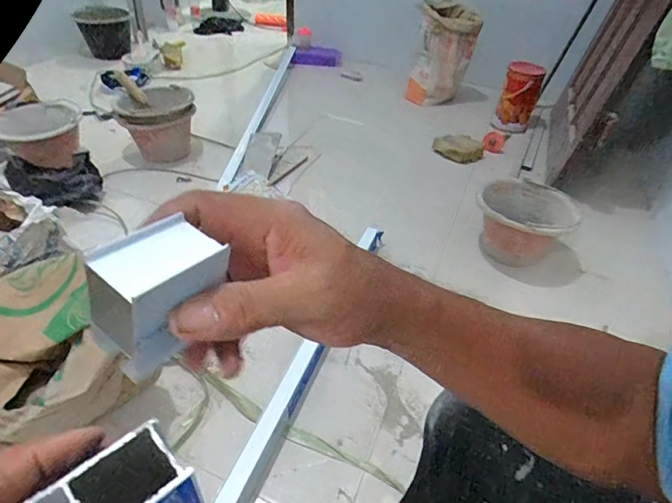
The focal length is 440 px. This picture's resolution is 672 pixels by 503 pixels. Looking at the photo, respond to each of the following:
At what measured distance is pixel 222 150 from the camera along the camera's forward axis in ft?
5.270

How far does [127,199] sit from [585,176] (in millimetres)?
1591

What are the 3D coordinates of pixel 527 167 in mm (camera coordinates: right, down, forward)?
(698, -307, 1602)

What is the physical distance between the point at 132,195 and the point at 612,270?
1406 mm

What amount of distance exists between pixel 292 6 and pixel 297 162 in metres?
1.363

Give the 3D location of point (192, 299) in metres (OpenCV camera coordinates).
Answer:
(-0.067, 0.023, 0.206)

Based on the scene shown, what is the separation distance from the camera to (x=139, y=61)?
2.168 m

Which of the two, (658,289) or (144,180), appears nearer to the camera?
(658,289)

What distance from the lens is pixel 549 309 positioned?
1.207m

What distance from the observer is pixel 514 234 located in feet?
3.902

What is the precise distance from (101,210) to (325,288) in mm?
1264

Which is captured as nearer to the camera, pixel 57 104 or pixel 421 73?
pixel 57 104

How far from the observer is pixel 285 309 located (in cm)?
21.2

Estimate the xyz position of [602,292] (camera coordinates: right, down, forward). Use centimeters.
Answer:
(69.5, 10.8, 114.7)

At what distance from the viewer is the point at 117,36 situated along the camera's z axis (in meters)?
2.135

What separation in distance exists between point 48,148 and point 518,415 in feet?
4.537

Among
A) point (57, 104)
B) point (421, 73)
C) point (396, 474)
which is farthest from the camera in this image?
point (421, 73)

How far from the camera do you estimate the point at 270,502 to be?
2.364 ft

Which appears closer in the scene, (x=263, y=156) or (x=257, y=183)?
(x=257, y=183)

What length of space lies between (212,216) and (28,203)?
89.0 cm

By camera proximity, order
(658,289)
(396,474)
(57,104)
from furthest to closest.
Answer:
(57,104), (658,289), (396,474)

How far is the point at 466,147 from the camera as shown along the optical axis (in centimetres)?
162.4

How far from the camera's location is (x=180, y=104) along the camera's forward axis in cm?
145.0
